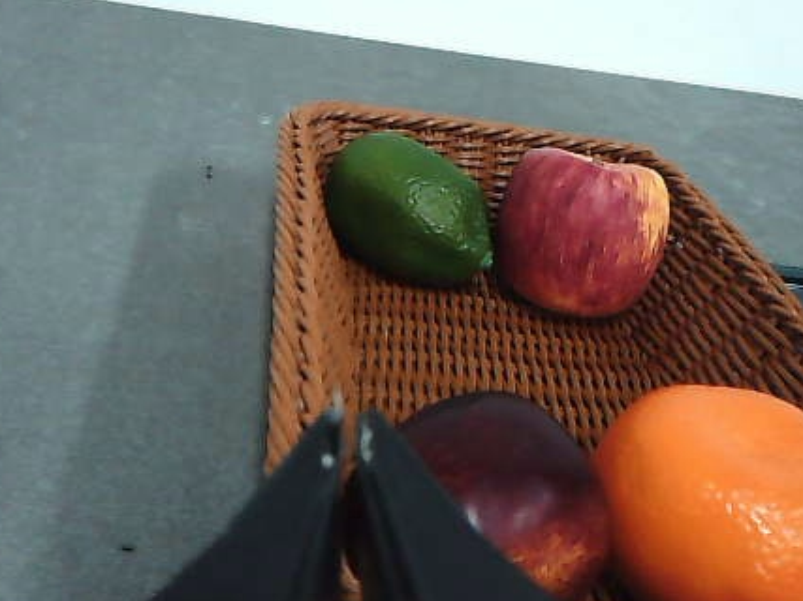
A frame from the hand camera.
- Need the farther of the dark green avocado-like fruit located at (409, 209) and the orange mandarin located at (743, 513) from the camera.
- The dark green avocado-like fruit
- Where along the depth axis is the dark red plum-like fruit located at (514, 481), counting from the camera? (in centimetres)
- Roughly 20.8 centimetres
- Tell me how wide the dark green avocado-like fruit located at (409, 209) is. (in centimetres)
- Roughly 5.9 centimetres
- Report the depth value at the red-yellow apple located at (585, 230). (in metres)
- Roughly 0.343 metres
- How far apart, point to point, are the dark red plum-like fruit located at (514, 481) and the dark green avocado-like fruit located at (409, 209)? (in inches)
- Roughly 6.5 inches
